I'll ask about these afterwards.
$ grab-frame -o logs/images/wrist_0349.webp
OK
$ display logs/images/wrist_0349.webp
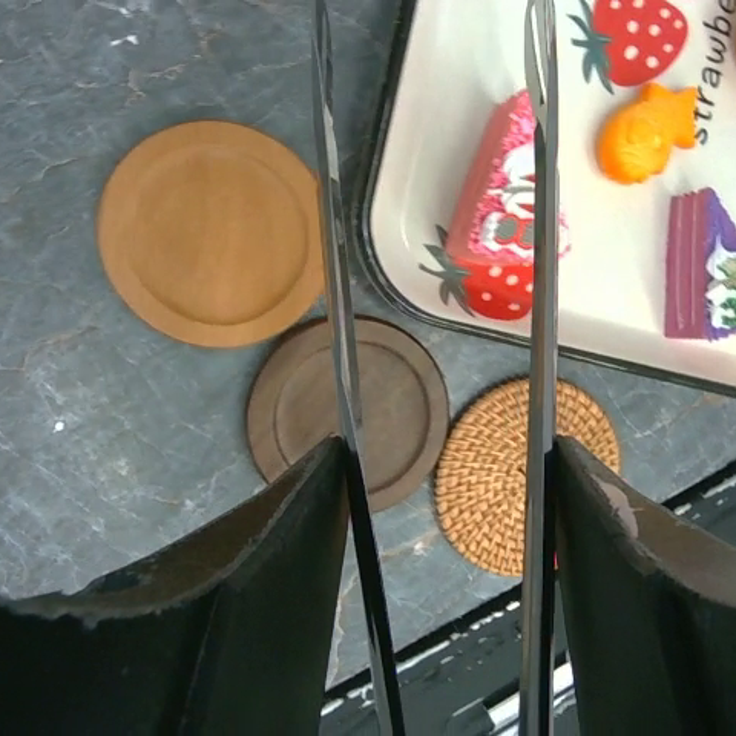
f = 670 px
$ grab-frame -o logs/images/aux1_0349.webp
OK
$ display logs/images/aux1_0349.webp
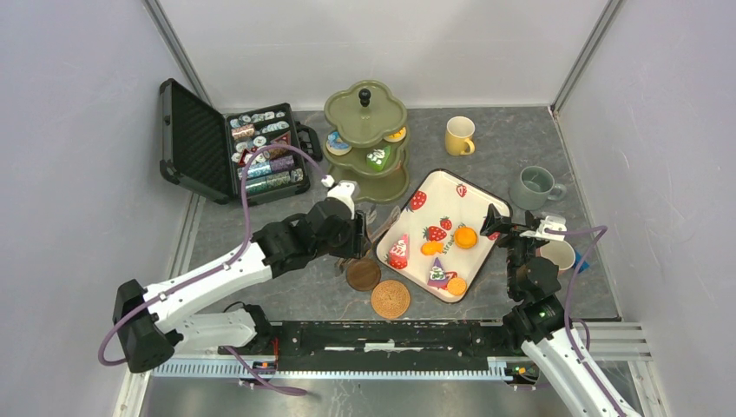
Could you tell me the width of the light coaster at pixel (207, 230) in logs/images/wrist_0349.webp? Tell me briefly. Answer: About 84 mm, judging by the image.
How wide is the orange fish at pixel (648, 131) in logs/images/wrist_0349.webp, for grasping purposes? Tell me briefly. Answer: Close to 31 mm.
